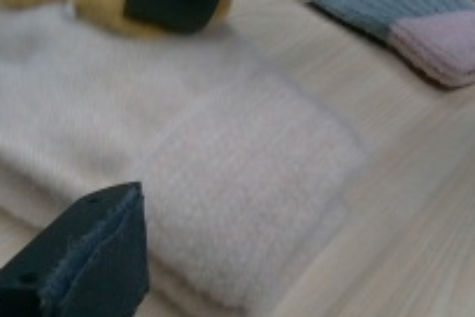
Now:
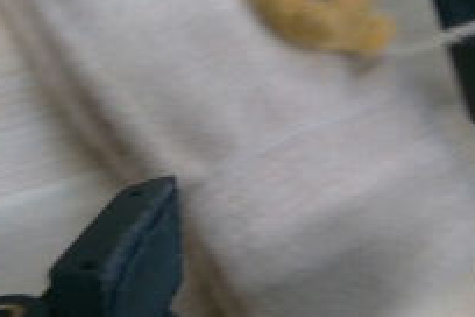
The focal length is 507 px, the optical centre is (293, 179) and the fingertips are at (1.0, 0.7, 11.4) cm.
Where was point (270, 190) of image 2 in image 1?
[166, 179]
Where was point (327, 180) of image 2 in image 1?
[211, 155]
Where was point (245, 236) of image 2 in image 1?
[158, 219]
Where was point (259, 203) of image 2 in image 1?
[160, 192]
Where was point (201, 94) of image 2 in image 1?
[88, 127]
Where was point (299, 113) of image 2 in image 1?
[170, 112]
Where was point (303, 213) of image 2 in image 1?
[198, 186]
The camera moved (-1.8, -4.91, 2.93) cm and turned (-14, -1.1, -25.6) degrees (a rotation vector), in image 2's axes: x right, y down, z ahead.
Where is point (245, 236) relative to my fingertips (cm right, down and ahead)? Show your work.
In image 1: (158, 219)
Lens distortion: small
Without the rotation = (158, 219) rotated by (14, 1.1, 25.6) degrees = (189, 37)
Shift in y = 37 - 236 = -199 px
Pixels from centre = 37 - 179 = -142 px
Depth = (focal length * move down - pixels from centre * move ahead) / shift = (507 * (-4.91) - (-142) * 2.93) / (-199) = (-2489.37 - (-416.06)) / (-199) = -2073.31 / (-199) = 10.4 cm
Right of the camera = (x - centre x) * depth / focal length = (245 - 293) * 10.4 / 507 = -1.0 cm
Down from the camera = (y - centre y) * depth / focal length = (236 - 179) * 10.4 / 507 = 1.2 cm
Offset = (right, down, depth) - fingertips = (-1.0, 1.2, 10.4) - (1.0, 0.7, 11.4) = (-2.0, 0.5, -1.0) cm
Is that point where the fingertips would close? yes
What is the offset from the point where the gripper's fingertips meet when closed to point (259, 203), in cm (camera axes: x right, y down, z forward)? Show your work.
In image 1: (160, 192)
Lens distortion: small
Without the rotation = (160, 192) rotated by (14, 1.1, 25.6) degrees = (201, 11)
Shift in y = 11 - 203 = -192 px
Pixels from centre = 11 - 179 = -168 px
Depth = (focal length * move down - pixels from centre * move ahead) / shift = (507 * (-4.91) - (-168) * 2.93) / (-192) = (-2489.37 - (-492.24)) / (-192) = -1997.13 / (-192) = 10.4 cm
Right of the camera = (x - centre x) * depth / focal length = (259 - 293) * 10.4 / 507 = -0.7 cm
Down from the camera = (y - centre y) * depth / focal length = (203 - 179) * 10.4 / 507 = 0.5 cm
Offset = (right, down, depth) - fingertips = (-0.7, 0.5, 10.4) - (1.0, 0.7, 11.4) = (-1.7, -0.2, -1.0) cm
Is that point where the fingertips would close? yes
